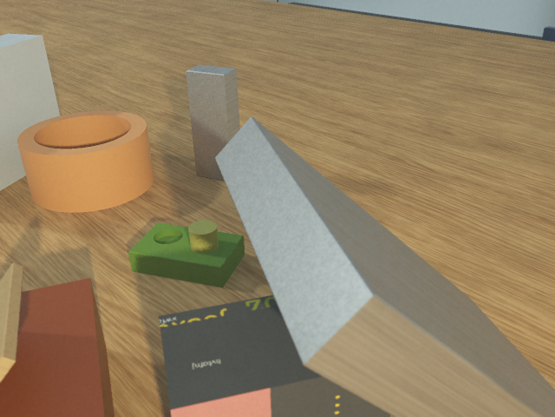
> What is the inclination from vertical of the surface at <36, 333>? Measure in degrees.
90
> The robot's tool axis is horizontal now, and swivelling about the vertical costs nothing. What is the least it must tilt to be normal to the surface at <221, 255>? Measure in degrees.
89
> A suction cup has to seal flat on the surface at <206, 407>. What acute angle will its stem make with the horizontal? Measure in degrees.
1
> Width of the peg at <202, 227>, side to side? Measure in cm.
1.8
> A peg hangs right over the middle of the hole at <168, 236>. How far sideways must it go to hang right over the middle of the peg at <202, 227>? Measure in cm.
2.9
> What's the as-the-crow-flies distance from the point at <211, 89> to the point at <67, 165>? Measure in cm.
12.3
